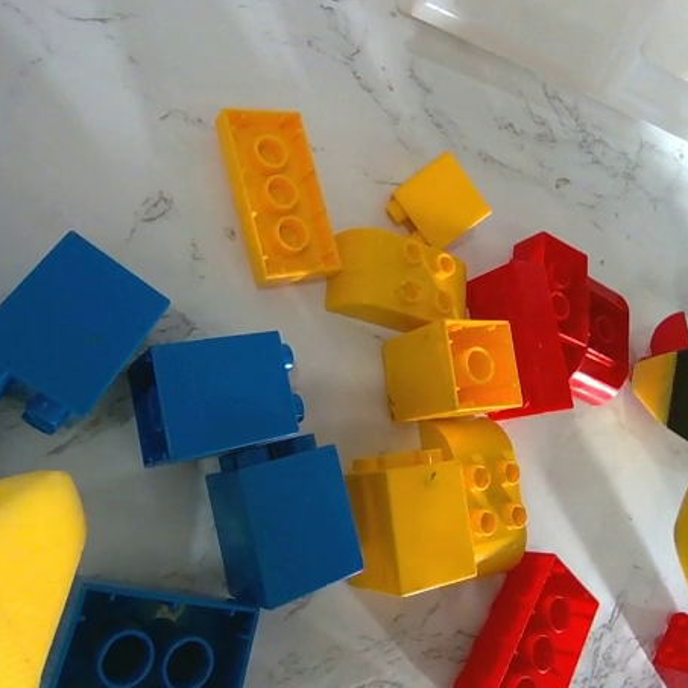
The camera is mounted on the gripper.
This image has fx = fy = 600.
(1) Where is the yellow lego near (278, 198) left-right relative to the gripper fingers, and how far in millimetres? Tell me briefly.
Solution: Just about 38 mm left.
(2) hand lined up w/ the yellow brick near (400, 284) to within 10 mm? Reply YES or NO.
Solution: NO
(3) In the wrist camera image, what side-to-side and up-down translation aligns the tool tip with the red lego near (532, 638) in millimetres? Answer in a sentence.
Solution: Shift it 56 mm right and 135 mm down.
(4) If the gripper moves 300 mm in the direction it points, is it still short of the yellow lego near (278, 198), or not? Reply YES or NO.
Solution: NO
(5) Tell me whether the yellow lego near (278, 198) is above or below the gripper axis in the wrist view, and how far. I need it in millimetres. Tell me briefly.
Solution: About 4 mm up.
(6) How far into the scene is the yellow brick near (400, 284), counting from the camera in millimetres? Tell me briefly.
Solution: Roughly 224 mm.
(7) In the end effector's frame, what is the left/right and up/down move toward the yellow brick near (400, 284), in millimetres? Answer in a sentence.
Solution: Move the gripper 7 mm right and 26 mm down.
